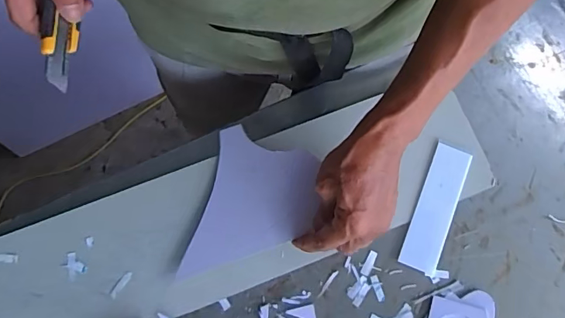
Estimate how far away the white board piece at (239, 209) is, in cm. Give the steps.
Opposite edges: (240, 124), (195, 273)
Actual span ~ 16.0 cm
Span in pixels = sqrt((240 - 195)**2 + (273 - 124)**2) = 156 px
Focal length ~ 450 px
Distance from the camera = focal length * actual span / span in pixels = 450 * 16.0 / 156 = 46.2 cm
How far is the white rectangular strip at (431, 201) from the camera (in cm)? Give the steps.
Opposite edges: (456, 148), (415, 269)
Actual span ~ 13.5 cm
Span in pixels = sqrt((456 - 415)**2 + (269 - 148)**2) = 128 px
Distance from the camera = focal length * actual span / span in pixels = 450 * 13.5 / 128 = 47.5 cm
